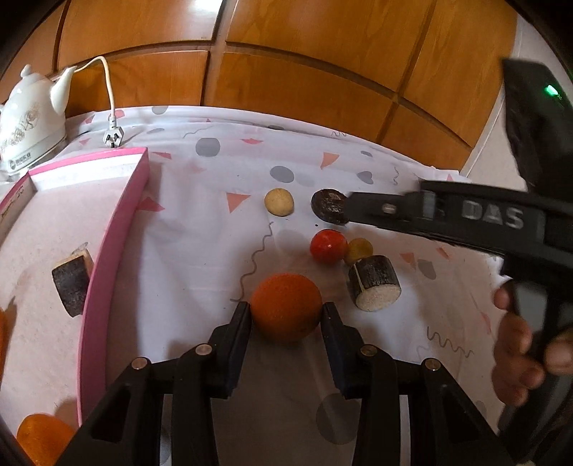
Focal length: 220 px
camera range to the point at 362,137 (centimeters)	42.2
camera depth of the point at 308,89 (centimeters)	33.3
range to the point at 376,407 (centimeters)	4.8
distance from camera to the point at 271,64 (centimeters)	28.8
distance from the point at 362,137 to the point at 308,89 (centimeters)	16.5
